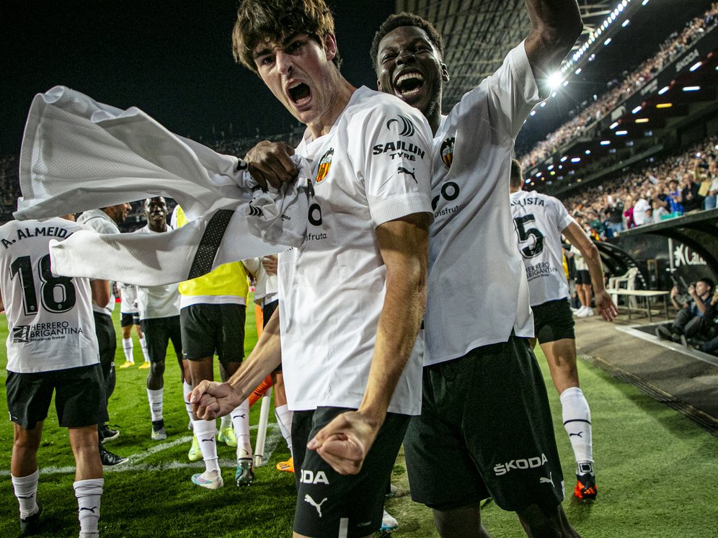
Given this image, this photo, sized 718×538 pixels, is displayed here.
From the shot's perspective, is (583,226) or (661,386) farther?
(583,226)

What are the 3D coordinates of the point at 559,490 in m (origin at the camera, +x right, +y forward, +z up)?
(0.69, 1.85, -0.76)

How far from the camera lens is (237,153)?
2534 inches

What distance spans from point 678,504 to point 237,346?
3428mm

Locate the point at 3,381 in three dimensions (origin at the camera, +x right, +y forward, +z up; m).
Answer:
(-6.97, 10.88, -2.21)

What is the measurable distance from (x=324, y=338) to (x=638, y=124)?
33.1 m

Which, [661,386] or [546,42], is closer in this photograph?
[546,42]

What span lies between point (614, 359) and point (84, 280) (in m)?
7.50

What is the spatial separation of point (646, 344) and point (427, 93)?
310 inches

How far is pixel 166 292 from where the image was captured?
20.0 feet

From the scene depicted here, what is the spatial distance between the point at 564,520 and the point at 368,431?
120cm

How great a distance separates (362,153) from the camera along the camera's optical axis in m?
1.42

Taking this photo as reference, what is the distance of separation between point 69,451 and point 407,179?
19.4 feet

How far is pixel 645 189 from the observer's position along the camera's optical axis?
2012 centimetres

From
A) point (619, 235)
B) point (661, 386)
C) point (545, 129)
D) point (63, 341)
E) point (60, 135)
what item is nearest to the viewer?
point (60, 135)

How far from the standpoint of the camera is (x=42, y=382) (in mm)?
3617

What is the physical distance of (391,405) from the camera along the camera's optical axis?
140 centimetres

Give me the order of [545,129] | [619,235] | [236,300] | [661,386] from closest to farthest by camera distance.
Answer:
[236,300] < [661,386] < [619,235] < [545,129]

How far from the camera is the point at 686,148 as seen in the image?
26078 millimetres

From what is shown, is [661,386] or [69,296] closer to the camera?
[69,296]

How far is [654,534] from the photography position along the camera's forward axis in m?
2.96

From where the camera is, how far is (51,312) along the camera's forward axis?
373cm

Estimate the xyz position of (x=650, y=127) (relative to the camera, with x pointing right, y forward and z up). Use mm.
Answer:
(16090, 29824, 7795)
